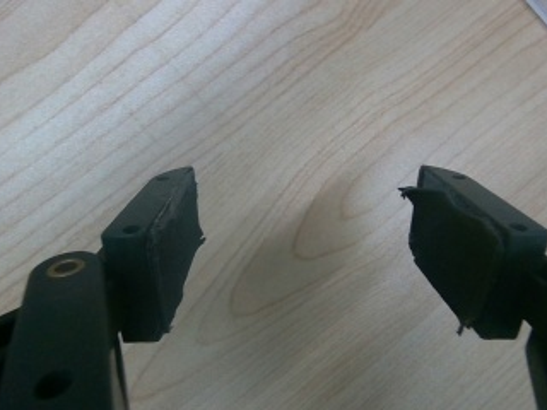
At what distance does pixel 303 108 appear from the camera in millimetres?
134

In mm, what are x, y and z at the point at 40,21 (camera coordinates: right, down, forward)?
(-85, -67, 135)

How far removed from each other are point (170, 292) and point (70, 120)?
0.287ft

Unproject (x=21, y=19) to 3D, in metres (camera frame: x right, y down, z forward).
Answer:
(-0.091, -0.067, 0.135)

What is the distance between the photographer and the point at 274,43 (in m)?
0.135

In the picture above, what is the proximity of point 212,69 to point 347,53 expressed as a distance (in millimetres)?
50

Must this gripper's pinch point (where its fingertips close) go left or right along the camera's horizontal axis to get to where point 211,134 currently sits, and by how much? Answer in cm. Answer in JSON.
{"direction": "left", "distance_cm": 2.9}

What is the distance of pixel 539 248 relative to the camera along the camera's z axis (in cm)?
6.9

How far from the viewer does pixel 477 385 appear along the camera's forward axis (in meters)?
0.132

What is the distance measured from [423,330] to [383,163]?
0.062m

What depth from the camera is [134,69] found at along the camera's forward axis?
135 mm

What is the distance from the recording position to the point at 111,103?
134 mm

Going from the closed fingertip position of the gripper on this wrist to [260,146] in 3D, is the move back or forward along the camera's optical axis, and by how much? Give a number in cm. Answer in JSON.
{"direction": "forward", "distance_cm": 2.6}

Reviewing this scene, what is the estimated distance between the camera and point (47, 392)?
50 mm

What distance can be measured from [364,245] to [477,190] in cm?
5.3

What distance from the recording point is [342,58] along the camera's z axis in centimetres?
13.5

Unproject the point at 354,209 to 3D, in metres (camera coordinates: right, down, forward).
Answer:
(0.029, 0.002, 0.134)

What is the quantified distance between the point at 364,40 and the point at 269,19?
0.118ft

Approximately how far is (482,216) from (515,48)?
9.5cm

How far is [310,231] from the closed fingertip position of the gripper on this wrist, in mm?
30

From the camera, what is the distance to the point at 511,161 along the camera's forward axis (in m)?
0.134

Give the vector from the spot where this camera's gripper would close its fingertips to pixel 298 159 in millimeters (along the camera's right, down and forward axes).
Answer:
(2, -12, 26)
